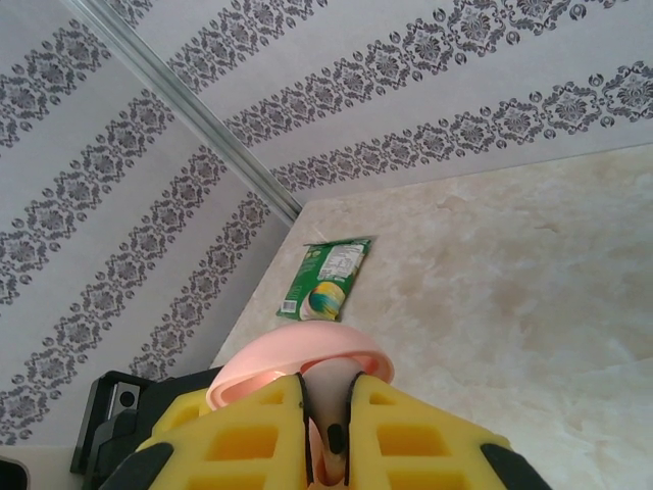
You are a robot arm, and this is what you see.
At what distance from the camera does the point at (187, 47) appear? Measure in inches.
25.5
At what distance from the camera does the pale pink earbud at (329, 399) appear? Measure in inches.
3.5
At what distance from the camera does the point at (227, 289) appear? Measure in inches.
31.7
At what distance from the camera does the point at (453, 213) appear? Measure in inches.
22.5
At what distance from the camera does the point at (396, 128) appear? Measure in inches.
23.4
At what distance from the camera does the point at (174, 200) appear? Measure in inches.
29.0
